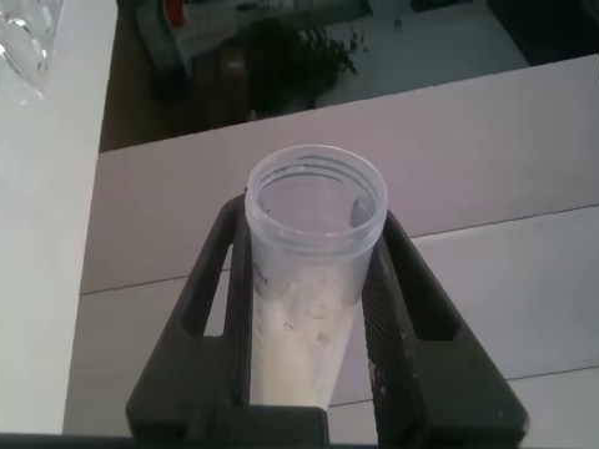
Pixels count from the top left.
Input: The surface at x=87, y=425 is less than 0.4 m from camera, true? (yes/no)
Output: no
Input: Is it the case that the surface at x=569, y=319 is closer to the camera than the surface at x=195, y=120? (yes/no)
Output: yes
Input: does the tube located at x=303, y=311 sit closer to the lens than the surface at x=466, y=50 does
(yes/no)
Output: yes
